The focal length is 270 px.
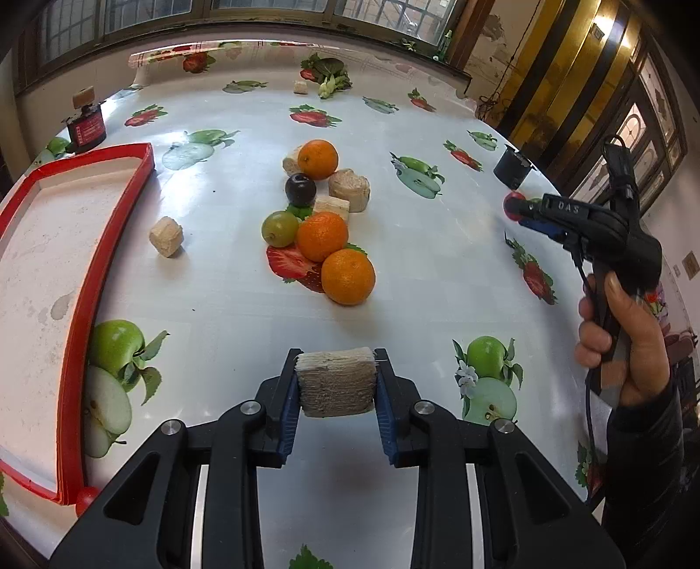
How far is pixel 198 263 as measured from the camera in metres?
0.169

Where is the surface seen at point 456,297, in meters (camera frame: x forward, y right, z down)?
(0.208, 0.099, 0.009)

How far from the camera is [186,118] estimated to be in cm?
27.9

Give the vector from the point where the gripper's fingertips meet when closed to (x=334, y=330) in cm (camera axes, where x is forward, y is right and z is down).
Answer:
(3.7, -0.1, -0.8)

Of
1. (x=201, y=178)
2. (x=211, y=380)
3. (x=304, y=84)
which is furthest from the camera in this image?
(x=304, y=84)

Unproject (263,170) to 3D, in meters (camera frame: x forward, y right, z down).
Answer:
(0.239, -0.071, -0.114)

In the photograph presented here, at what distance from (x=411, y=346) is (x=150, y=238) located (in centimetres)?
19.5

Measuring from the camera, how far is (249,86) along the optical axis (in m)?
0.383

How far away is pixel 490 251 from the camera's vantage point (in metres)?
0.258

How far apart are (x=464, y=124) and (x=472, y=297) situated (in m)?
0.570

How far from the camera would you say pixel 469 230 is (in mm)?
267

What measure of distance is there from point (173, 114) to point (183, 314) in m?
0.339

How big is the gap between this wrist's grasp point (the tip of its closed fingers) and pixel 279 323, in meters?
0.048

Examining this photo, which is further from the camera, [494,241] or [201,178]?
[494,241]

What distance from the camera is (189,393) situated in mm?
125

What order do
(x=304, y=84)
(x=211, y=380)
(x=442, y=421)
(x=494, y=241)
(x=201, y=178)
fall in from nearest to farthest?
(x=442, y=421)
(x=211, y=380)
(x=201, y=178)
(x=494, y=241)
(x=304, y=84)

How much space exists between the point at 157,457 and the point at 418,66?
1.520 m

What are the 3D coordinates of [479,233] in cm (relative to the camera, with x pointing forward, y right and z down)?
(27.1, 16.3, -6.1)

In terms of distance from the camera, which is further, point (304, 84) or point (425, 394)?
point (304, 84)

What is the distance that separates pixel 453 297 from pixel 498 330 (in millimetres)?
54

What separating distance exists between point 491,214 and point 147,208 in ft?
1.278

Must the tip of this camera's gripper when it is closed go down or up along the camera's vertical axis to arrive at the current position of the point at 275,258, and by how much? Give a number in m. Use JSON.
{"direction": "up", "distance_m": 0.055}

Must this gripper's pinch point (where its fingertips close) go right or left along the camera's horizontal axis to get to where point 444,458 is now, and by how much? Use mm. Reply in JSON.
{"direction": "right", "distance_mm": 29}

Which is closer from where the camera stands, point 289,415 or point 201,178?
point 289,415

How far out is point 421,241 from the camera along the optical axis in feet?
0.768

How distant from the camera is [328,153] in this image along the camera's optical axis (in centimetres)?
20.3

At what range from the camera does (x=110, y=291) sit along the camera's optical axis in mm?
139
